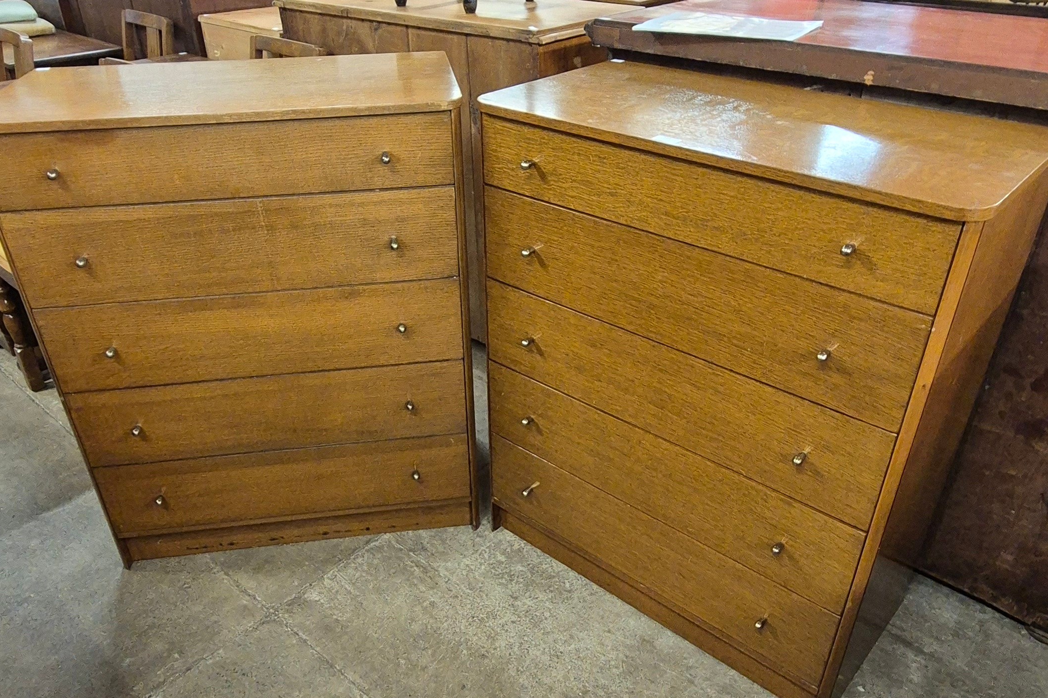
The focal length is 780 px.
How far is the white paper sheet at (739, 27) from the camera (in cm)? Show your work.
Edge pixels: (647, 20), (813, 31)
True size ≈ 33.8 cm
Apparent size = √((813 − 647)² + (31 − 20)²) = 166 px
Distance = focal length × true size / apparent size = 780 × 33.8 / 166 = 158.8 cm
